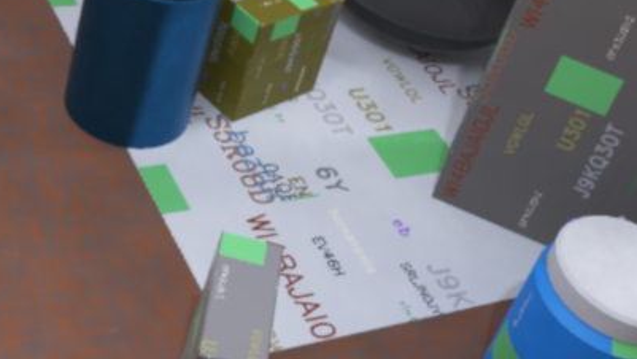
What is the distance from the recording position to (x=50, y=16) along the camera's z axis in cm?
77.1

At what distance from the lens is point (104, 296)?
617 millimetres

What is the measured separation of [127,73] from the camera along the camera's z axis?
665 mm

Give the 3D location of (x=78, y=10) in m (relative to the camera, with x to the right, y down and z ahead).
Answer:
(-0.152, -0.107, 0.782)

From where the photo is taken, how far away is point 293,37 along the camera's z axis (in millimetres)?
727

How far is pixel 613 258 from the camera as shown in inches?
23.23

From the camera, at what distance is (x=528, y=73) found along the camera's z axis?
0.674 m

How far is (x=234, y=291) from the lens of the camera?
0.520 m

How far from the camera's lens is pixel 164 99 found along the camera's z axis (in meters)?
0.682

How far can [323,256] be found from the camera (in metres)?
0.679
